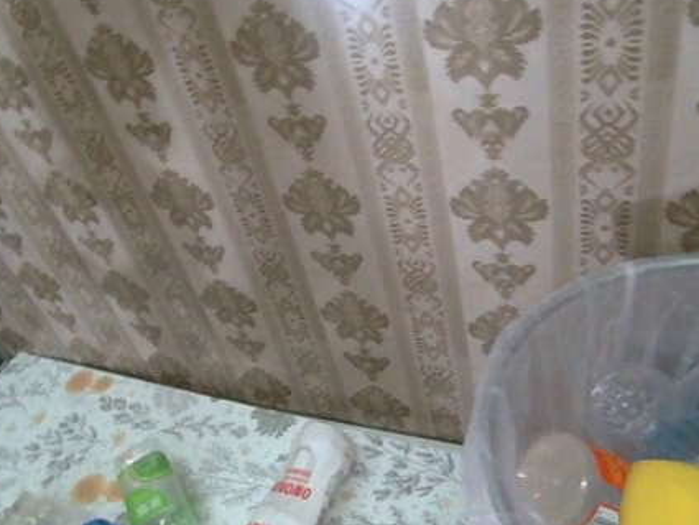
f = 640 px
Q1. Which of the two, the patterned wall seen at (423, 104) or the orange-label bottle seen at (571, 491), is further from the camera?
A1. The patterned wall

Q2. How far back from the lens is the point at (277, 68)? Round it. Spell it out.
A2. Forty-five centimetres

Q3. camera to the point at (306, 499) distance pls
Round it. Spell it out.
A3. Sixty-one centimetres

